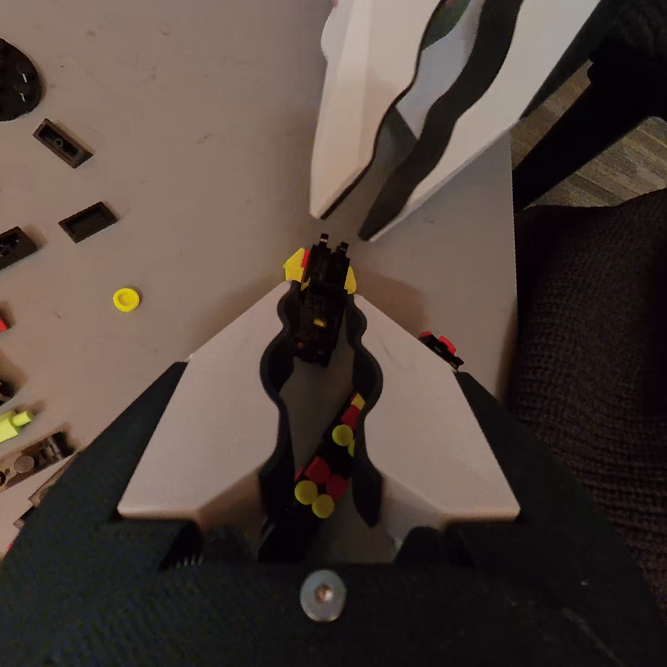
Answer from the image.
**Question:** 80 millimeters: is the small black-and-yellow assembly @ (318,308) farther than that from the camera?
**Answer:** Yes

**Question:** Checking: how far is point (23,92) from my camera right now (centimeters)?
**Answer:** That's 13.1 centimeters.

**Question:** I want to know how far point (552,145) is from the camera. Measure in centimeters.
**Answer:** It's 35.9 centimeters away.

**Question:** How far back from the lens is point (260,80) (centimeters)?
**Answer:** Roughly 17.9 centimeters from the viewpoint.

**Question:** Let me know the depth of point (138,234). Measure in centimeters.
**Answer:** The depth is 14.2 centimeters.

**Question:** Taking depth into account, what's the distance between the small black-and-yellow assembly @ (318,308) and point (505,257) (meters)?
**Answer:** Close to 0.132 meters.

